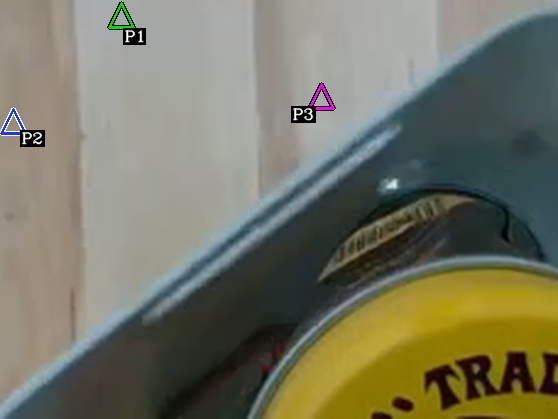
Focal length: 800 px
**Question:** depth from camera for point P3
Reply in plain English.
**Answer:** Maybe 203 mm.

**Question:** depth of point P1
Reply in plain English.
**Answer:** That's 205 mm.

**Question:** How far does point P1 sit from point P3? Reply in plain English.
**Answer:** They're about 53 mm apart.

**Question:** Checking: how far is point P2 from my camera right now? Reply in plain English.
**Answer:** The depth is 206 mm.

